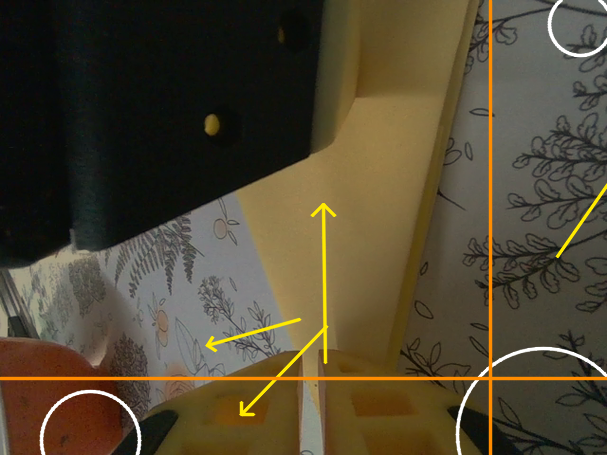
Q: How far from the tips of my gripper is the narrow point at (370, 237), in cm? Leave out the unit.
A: 3.6
